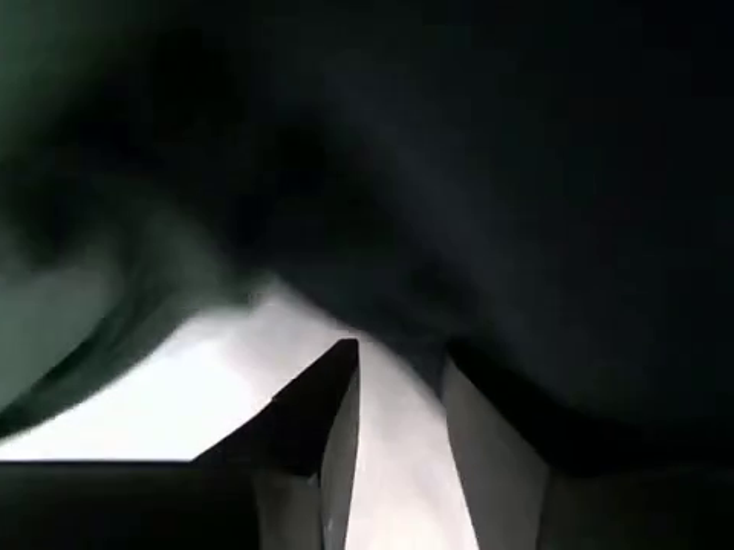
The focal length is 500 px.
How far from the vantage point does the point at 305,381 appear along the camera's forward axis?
8.0 centimetres

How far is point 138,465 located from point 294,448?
0.027m

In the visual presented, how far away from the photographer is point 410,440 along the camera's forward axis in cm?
14.0

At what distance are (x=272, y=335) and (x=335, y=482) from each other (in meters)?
0.080

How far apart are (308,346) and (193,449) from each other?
0.055 m

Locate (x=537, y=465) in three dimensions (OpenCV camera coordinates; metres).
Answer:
(0.021, 0.024, 0.063)

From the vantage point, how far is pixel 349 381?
83 millimetres

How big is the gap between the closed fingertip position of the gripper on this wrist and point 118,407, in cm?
10.8

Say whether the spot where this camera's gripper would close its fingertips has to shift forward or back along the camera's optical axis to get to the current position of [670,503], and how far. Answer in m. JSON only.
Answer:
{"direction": "back", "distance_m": 0.068}

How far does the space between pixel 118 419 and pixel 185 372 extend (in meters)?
0.033

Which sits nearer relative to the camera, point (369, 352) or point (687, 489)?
point (687, 489)

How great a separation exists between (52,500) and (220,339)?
12.0cm

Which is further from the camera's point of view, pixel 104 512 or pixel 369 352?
pixel 369 352

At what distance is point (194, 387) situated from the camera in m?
0.156

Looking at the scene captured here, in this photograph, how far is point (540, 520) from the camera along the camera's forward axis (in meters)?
0.063

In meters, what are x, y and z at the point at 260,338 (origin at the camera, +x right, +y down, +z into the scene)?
(-0.032, 0.019, 0.149)

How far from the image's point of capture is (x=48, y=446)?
6.72 inches

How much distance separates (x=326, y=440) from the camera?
0.207ft

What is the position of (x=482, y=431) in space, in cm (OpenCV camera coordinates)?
(1.9, 2.6, 8.2)

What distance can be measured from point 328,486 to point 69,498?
1.39 inches

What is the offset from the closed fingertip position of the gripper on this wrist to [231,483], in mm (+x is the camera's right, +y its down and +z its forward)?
(-16, -5, -75)

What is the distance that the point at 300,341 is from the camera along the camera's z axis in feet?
0.480

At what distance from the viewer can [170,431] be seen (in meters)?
0.160

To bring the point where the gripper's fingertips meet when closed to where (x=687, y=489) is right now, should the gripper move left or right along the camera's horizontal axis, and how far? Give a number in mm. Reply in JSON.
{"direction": "right", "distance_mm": 19}
